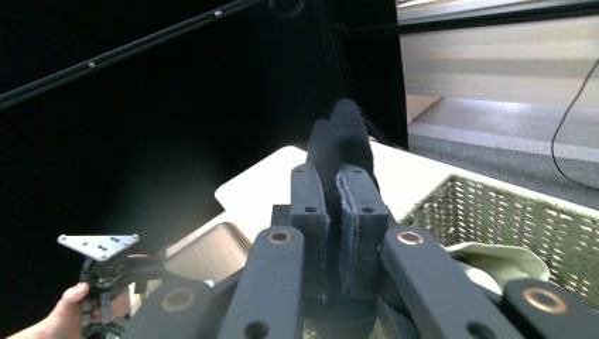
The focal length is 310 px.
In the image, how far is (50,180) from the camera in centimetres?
113.1

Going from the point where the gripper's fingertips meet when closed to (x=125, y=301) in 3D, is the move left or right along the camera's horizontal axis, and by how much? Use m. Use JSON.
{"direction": "left", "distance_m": 0.267}

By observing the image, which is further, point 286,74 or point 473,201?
point 286,74

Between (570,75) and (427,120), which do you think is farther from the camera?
(427,120)

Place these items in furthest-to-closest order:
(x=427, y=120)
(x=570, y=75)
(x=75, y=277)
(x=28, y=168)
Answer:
(x=427, y=120) → (x=75, y=277) → (x=570, y=75) → (x=28, y=168)

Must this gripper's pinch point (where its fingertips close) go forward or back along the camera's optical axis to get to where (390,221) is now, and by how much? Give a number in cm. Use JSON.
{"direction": "back", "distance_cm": 3.2}

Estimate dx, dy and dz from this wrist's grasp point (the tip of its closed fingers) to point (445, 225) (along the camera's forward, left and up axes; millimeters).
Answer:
(284, -182, -65)

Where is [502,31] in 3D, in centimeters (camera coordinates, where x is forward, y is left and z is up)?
(128.3, -86.1, 58.0)

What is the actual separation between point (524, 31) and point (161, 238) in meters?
1.79

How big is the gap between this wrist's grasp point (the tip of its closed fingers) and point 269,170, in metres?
0.57

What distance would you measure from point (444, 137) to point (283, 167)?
140.3cm

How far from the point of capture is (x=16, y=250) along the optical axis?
114.1 cm

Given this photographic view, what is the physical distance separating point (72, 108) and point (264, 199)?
95.3 cm

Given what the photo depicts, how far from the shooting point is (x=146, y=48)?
3.834 feet

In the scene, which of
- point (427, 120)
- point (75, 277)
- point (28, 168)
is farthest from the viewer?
point (427, 120)

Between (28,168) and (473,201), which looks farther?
(28,168)

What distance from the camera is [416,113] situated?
206.6 cm

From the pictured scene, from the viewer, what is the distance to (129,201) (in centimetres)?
130.5

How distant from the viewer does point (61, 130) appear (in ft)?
3.62

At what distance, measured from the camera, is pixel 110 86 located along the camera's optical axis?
114.6 cm

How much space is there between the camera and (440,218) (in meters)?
0.38

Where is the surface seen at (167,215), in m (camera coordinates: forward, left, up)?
(1.418, 0.607, -0.214)

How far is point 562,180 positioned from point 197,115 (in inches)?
61.37

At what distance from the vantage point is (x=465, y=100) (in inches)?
78.44

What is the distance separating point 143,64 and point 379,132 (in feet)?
3.82

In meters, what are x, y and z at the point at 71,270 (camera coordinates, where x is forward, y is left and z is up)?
(1.262, 0.942, -0.421)

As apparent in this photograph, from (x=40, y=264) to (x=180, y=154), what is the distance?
680 mm
